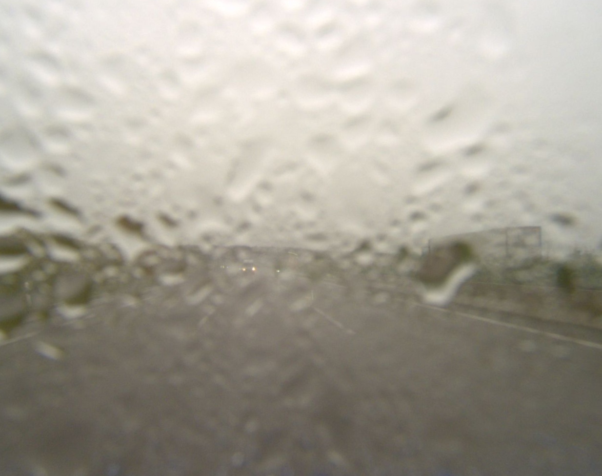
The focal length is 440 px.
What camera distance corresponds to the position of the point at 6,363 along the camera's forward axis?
7327 mm

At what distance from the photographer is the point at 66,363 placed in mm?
7283

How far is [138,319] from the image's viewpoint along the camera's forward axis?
44.2ft

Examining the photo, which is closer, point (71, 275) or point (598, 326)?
point (598, 326)

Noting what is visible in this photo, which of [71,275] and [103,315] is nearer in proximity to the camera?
[103,315]

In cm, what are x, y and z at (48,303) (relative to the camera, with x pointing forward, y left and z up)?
(1919, 1174, -305)

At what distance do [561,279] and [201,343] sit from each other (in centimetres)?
941

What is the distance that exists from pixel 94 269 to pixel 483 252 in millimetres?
31535

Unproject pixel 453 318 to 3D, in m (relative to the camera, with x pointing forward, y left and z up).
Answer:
(12.87, -4.16, -2.29)

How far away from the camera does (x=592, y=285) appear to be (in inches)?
450

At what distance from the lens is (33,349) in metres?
8.56

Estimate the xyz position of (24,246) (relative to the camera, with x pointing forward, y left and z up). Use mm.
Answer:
(28266, 18886, -557)

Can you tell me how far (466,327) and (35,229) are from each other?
56.5m

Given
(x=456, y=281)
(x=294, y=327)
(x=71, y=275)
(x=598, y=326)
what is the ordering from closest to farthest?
(x=598, y=326) → (x=294, y=327) → (x=456, y=281) → (x=71, y=275)

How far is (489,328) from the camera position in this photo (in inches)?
423

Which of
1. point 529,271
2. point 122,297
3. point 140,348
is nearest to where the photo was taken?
point 140,348

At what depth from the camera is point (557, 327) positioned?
34.5ft

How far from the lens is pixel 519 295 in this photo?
1249cm

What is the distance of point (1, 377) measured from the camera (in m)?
6.42

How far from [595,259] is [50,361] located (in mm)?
12175

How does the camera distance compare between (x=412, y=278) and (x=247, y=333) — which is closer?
(x=247, y=333)

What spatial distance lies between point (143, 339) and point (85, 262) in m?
29.1

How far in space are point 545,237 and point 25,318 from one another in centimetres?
3171
